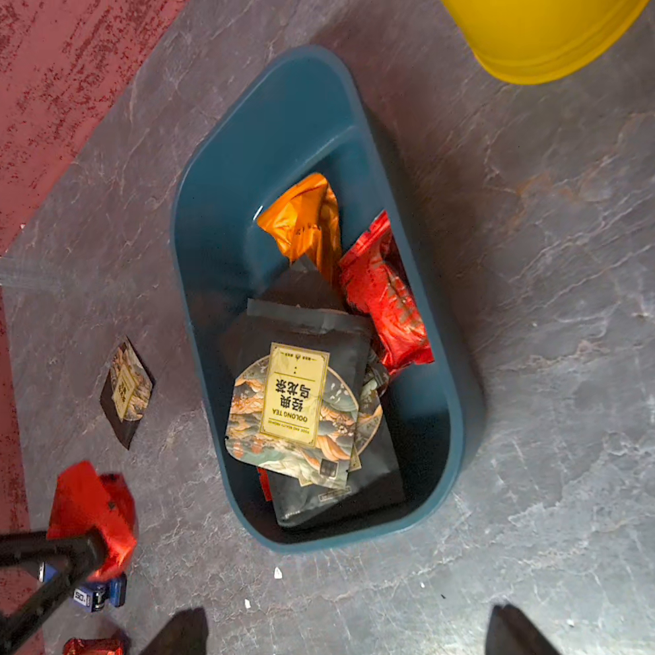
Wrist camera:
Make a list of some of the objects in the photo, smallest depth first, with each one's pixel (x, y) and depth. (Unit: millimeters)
oolong tea packet: [375, 482]; 241 mm
oolong tea packet: [300, 371]; 251 mm
blue plastic bin: [305, 113]; 277 mm
orange snack packet: [304, 220]; 282 mm

